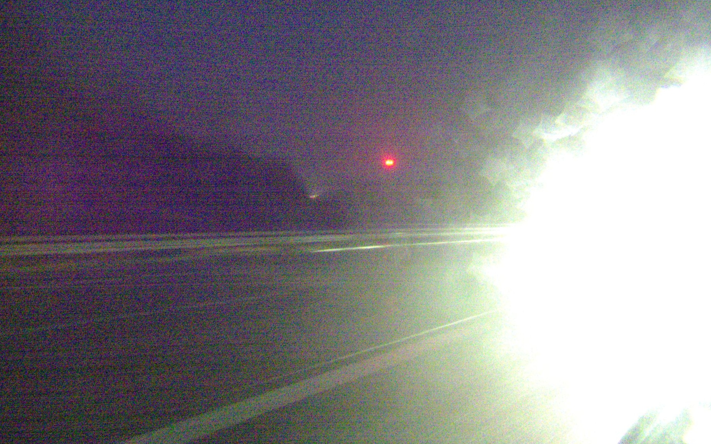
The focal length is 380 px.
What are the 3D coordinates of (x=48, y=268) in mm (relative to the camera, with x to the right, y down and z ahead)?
(-8524, 1238, 10577)

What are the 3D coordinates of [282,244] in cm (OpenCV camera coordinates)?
(-331, 100, 1719)

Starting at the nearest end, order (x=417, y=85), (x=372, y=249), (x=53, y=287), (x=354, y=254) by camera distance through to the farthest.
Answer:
(x=417, y=85) → (x=53, y=287) → (x=354, y=254) → (x=372, y=249)

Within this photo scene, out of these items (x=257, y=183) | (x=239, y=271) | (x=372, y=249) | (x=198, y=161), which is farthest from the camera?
(x=257, y=183)

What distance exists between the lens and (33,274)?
9.28 meters

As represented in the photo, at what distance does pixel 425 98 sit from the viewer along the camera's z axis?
1.23m

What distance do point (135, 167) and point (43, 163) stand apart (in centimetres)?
390

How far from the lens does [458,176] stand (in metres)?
48.5

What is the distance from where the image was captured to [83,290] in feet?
24.7

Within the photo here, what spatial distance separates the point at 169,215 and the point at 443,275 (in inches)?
540

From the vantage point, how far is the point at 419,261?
538 inches

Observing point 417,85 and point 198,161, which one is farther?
point 198,161

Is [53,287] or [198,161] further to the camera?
[198,161]

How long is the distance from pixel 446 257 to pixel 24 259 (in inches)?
552

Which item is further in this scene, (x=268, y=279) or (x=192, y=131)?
(x=192, y=131)

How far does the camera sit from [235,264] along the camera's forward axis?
11796mm

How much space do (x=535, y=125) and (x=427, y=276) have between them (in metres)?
7.77

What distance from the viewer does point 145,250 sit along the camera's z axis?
1328 centimetres

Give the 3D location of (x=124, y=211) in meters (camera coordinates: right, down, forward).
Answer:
(-10.43, -0.47, 17.21)

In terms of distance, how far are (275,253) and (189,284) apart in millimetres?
6994

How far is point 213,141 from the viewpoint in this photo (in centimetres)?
2006

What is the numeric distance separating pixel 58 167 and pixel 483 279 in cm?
1982

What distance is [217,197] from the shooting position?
67.7 ft
